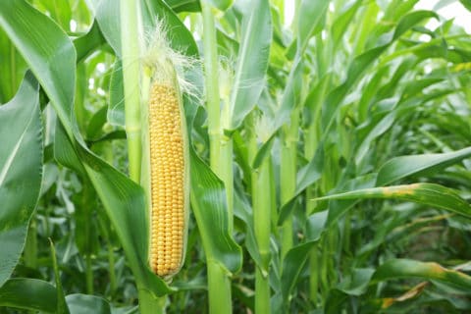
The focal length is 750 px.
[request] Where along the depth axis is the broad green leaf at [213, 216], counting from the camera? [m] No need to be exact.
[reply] The broad green leaf at [213, 216] sits about 0.82 metres away.
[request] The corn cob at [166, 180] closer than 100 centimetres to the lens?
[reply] yep
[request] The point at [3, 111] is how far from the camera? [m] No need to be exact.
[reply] 0.76 metres, roughly.
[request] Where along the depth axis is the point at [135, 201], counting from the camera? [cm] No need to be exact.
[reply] 73 centimetres, roughly.
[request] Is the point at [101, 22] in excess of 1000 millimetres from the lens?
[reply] nope
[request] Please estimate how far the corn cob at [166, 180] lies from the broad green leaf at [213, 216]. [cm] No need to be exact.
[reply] Straight line: 10 centimetres.
